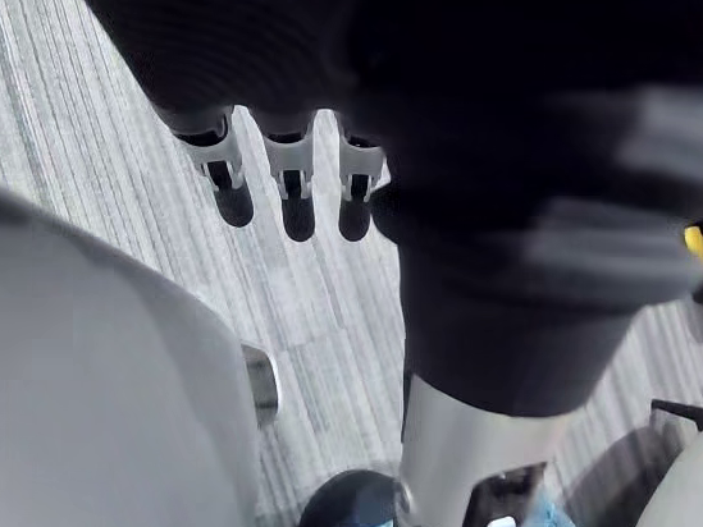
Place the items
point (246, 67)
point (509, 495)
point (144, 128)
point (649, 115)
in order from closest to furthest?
point (649, 115) → point (246, 67) → point (509, 495) → point (144, 128)

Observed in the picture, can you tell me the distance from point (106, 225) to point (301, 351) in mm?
281

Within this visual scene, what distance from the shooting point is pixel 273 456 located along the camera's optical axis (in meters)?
0.496

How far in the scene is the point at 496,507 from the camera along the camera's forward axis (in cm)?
9.3

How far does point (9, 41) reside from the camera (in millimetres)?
462

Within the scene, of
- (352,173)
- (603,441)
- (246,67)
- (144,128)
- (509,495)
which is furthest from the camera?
(603,441)

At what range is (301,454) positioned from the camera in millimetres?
511

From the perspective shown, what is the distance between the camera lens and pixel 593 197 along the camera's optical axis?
52mm

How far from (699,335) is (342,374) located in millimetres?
1076

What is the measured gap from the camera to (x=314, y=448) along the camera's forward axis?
0.520 metres

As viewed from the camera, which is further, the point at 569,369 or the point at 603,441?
the point at 603,441

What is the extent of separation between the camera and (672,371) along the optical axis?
92.4 centimetres

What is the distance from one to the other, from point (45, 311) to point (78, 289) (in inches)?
0.73

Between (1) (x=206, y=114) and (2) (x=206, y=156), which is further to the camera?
(2) (x=206, y=156)

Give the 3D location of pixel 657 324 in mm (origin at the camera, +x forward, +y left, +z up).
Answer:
(931, -766, -152)

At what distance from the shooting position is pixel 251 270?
538 mm

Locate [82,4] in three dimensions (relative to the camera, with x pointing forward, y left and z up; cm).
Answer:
(50.6, 32.6, 31.3)

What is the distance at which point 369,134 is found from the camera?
6.5 centimetres

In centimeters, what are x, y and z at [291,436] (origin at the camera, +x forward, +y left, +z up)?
(51.1, 8.1, -23.3)

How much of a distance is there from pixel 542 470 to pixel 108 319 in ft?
0.643

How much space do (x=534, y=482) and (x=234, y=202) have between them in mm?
142

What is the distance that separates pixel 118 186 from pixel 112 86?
0.408 ft

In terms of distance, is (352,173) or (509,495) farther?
(352,173)
